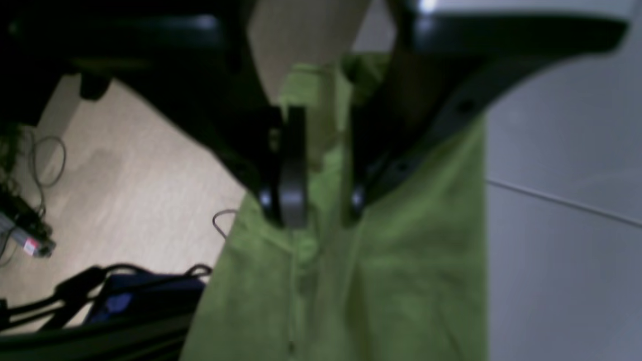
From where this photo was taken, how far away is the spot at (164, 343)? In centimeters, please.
Around 24.0 centimeters

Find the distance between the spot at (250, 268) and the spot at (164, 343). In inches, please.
Around 5.6 inches

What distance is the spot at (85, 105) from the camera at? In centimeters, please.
Around 130.9 centimeters

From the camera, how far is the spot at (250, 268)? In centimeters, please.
Around 16.2 centimeters

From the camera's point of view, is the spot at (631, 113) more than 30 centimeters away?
No

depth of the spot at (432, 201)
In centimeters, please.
Around 14.5 centimeters

